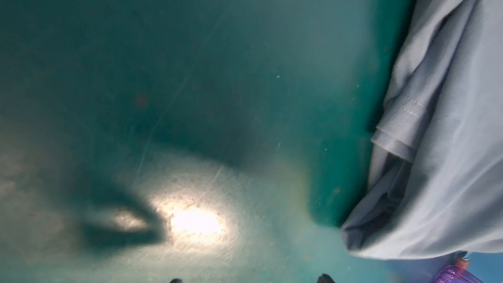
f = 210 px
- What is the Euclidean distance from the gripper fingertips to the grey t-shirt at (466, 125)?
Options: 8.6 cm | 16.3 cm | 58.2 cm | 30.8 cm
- 16.3 cm
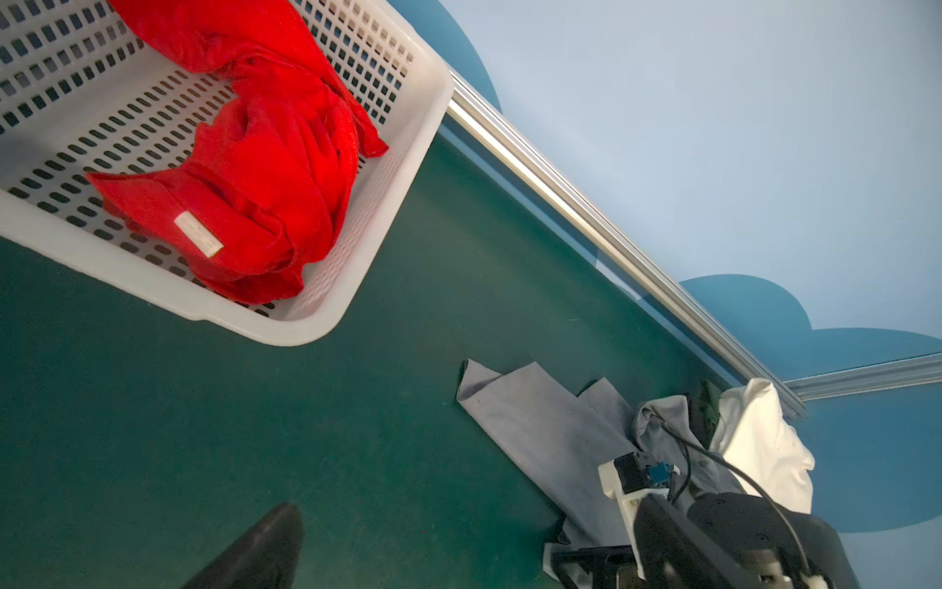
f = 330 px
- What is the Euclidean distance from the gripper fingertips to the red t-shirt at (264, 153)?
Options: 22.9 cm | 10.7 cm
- 22.9 cm
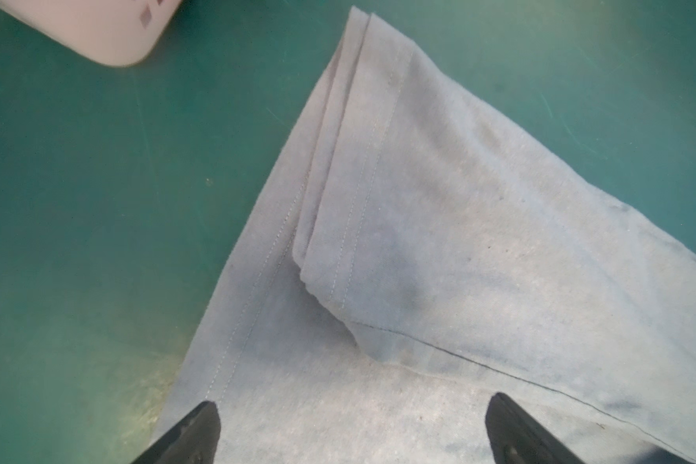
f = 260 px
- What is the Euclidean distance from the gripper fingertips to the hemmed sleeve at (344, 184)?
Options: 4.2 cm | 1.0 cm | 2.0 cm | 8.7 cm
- 8.7 cm
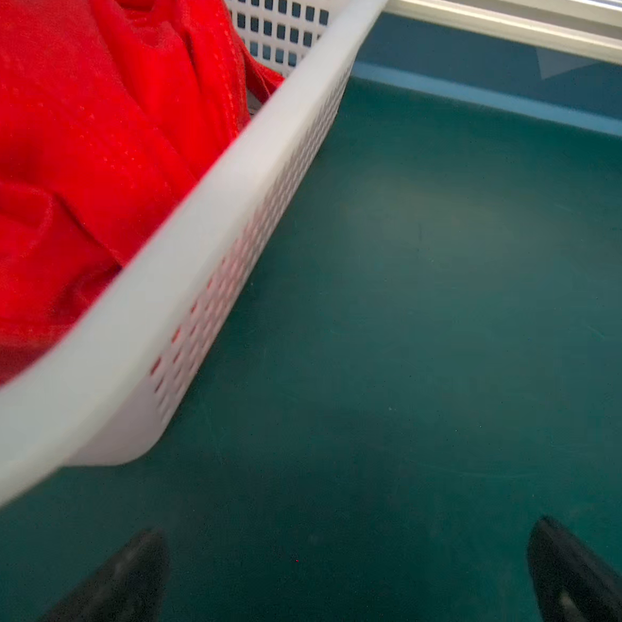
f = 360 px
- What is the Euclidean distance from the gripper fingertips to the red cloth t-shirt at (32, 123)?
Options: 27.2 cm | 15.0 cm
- 15.0 cm
